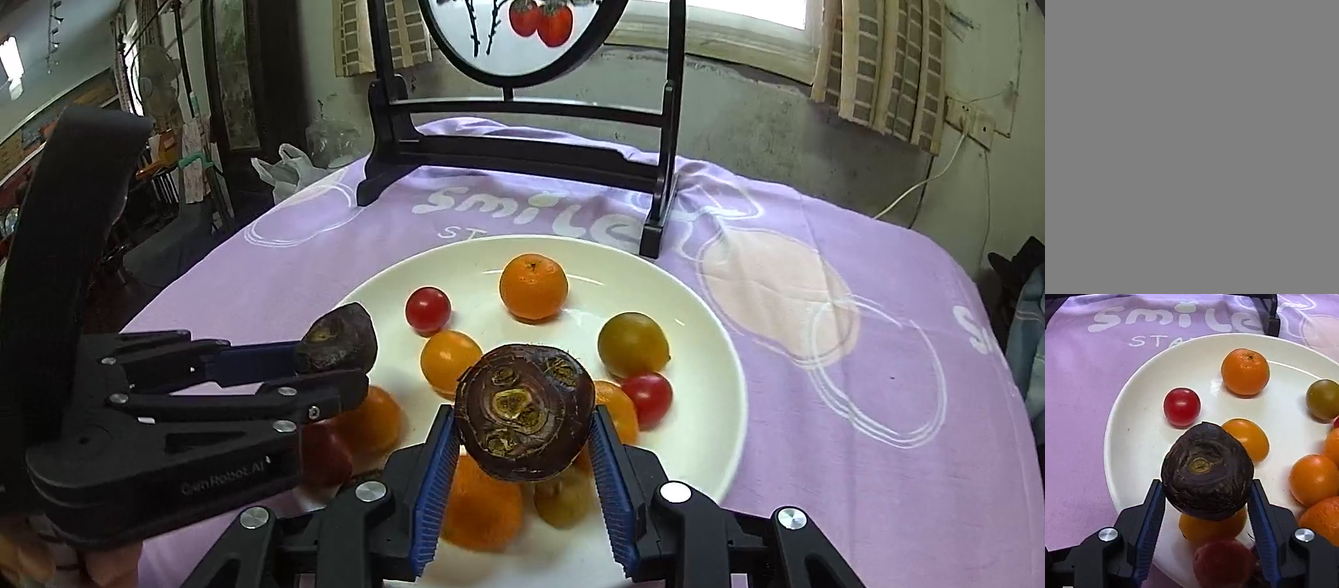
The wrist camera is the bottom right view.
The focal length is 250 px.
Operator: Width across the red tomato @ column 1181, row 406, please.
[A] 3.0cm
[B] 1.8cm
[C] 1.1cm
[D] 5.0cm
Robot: [A]
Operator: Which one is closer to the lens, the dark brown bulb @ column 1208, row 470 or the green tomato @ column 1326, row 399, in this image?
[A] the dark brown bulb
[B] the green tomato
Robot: [A]
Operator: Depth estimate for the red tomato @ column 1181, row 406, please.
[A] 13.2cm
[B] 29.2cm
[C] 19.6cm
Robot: [C]
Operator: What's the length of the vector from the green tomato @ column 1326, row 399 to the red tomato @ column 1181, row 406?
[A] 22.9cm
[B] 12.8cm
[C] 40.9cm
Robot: [B]
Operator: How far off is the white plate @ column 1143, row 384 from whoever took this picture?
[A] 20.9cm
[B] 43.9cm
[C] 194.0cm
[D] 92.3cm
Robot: [A]
